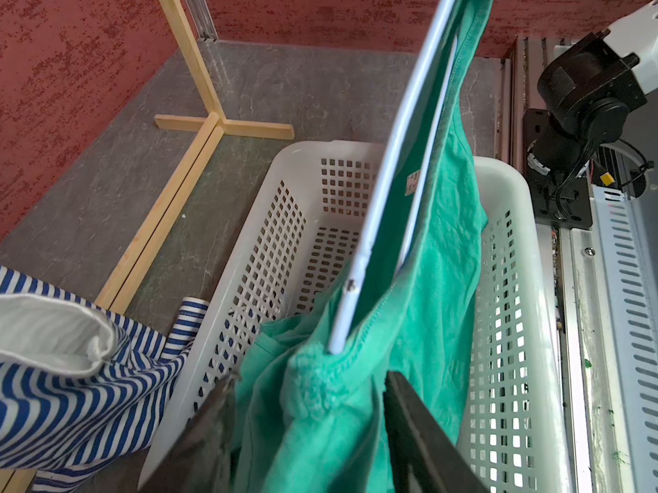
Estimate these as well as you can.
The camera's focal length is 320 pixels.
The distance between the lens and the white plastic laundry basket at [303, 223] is 413 millimetres.
